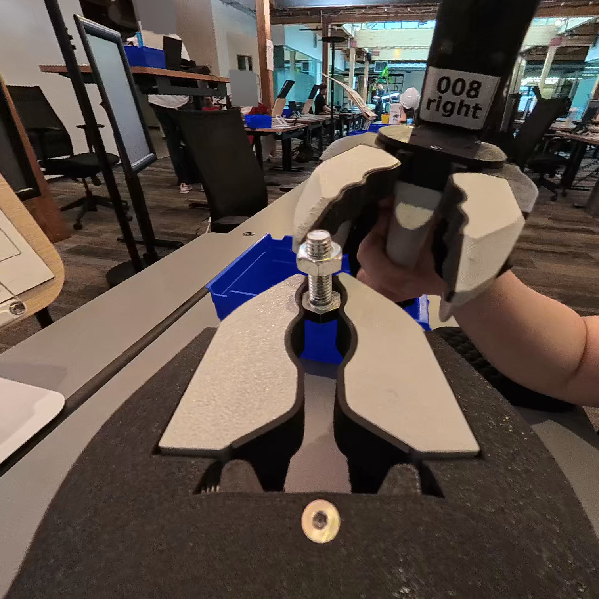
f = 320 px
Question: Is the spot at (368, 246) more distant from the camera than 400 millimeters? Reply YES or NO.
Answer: NO

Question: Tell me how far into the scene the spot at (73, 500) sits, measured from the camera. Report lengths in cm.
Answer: 5.9 centimeters

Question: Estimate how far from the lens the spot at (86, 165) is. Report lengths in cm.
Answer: 284.2 centimeters

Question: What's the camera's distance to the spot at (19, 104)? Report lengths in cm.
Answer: 266.7 centimeters

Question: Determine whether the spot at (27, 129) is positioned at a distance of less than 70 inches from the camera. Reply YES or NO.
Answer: NO

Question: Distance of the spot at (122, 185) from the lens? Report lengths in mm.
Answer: 4303 millimeters

